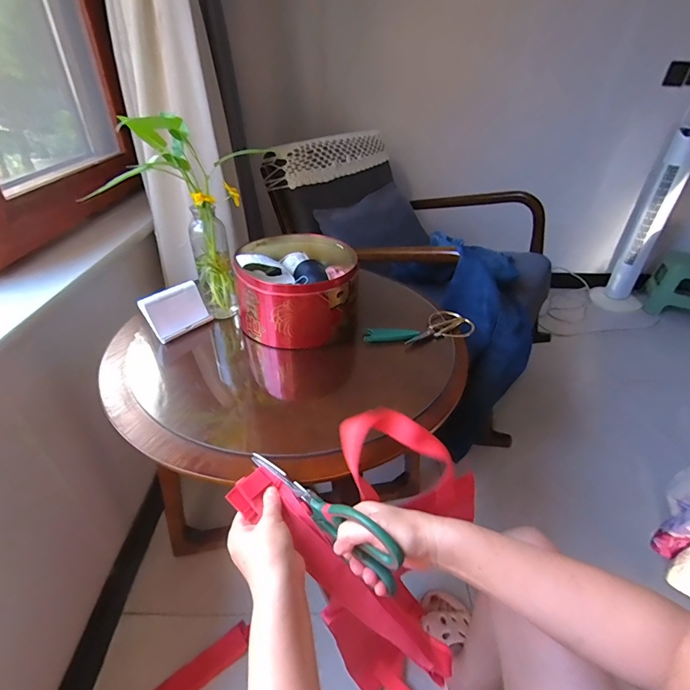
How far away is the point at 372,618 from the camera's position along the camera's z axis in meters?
0.383

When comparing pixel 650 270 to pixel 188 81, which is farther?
pixel 650 270

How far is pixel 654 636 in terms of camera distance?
0.284 metres

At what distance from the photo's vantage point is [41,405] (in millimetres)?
632

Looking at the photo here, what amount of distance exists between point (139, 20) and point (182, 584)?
3.817ft

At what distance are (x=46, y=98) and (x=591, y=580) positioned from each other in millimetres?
2752

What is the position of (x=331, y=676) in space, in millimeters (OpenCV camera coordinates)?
(-25, 624, 728)

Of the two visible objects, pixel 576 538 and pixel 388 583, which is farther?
pixel 576 538

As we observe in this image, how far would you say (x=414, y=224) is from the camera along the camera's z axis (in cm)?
142.7

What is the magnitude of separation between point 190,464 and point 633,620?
0.437 m

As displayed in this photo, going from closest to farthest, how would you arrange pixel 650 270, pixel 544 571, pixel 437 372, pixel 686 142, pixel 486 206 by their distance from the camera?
pixel 544 571 < pixel 437 372 < pixel 486 206 < pixel 686 142 < pixel 650 270

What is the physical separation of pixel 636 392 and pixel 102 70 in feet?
6.756

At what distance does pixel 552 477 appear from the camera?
1.209 meters

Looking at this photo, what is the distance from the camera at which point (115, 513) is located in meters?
0.797

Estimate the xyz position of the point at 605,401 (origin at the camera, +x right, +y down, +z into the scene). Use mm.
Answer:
(981, 214, 1457)

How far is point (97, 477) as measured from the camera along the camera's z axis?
747mm

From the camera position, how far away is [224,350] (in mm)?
754

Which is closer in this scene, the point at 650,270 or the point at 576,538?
the point at 576,538

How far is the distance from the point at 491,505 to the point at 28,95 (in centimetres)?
274.3

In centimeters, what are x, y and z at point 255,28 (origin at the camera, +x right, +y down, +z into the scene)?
(-39.9, -140.5, 171.7)

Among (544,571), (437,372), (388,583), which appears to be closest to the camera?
(544,571)

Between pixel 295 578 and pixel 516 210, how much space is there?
1400 millimetres

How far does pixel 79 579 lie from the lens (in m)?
0.729
